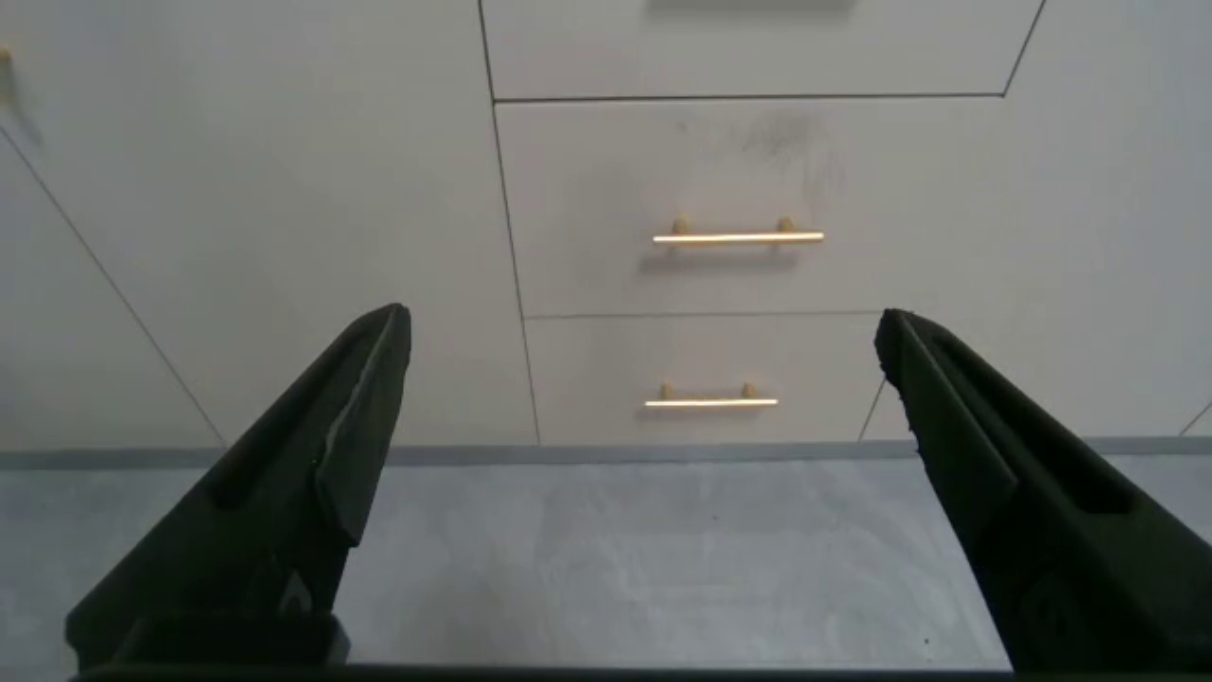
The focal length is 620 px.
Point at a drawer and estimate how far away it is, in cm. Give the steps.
Pixel: (574, 48)
Opposite edges: (489, 49), (1021, 49)
Span in the image = 1021 - 489 = 532 px
Physical span ~ 39.7 cm
Distance from the camera = focal length * physical span / span in the image = 620 * 39.7 / 532 = 46.3 cm
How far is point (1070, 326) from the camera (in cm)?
67.3
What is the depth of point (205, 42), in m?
0.445
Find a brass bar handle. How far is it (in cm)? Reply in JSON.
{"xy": [784, 235], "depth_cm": 56.7}
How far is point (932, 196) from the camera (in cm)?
54.9
